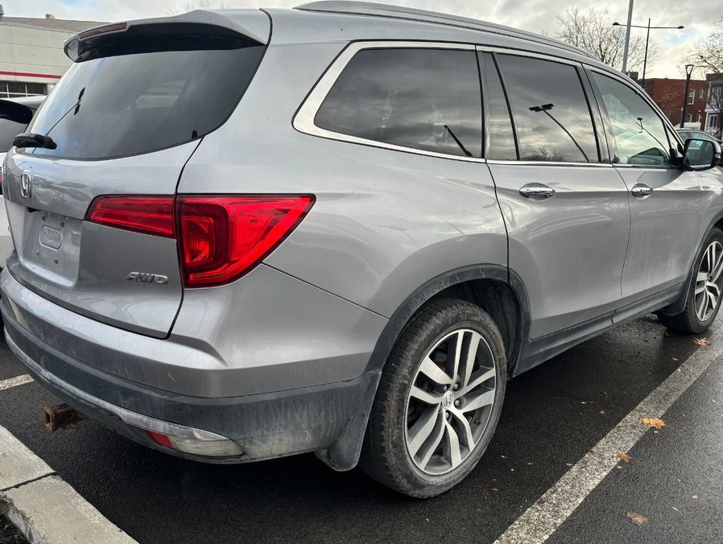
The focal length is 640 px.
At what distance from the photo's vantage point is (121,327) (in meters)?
2.06

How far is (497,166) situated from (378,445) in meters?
1.24

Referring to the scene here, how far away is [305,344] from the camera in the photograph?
2.01 metres

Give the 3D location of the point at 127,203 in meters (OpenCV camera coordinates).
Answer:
(-0.73, -0.21, 2.00)

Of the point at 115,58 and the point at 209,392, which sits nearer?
the point at 209,392

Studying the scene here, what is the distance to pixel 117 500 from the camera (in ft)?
8.60

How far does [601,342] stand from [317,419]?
127 inches

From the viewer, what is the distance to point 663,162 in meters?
3.89

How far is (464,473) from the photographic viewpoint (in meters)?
2.71

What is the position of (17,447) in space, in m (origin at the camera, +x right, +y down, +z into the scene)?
(-1.52, 0.78, 2.86)

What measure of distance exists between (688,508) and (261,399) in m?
1.85

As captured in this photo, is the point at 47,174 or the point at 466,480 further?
the point at 466,480

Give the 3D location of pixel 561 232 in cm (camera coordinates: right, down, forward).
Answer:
(92, -18, 290)

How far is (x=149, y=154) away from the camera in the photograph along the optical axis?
2.03m

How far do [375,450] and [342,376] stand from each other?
0.40m

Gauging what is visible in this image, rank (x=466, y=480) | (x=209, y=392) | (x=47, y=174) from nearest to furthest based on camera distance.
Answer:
(x=209, y=392) < (x=47, y=174) < (x=466, y=480)

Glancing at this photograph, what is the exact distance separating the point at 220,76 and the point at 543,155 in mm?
1574

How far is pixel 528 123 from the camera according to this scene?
2.92m

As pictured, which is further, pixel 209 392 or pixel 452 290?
pixel 452 290

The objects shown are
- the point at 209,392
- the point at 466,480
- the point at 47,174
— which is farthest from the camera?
the point at 466,480

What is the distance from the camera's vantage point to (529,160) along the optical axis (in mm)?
2853

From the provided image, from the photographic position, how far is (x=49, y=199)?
2.32 m

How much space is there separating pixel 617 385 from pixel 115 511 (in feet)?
9.48
